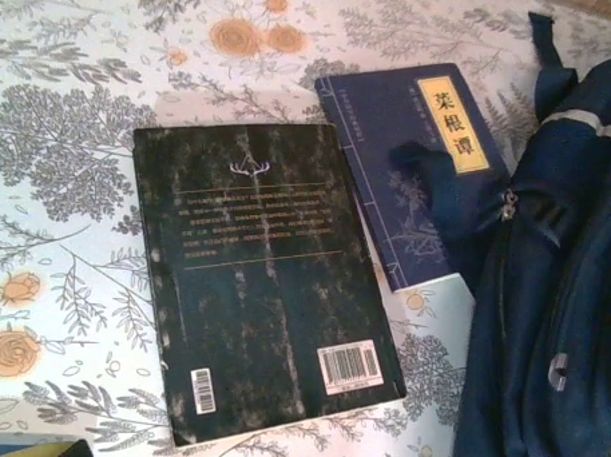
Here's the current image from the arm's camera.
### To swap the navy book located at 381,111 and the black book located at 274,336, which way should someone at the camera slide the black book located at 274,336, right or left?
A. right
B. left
A

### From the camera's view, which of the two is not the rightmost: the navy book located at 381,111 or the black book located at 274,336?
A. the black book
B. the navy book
A

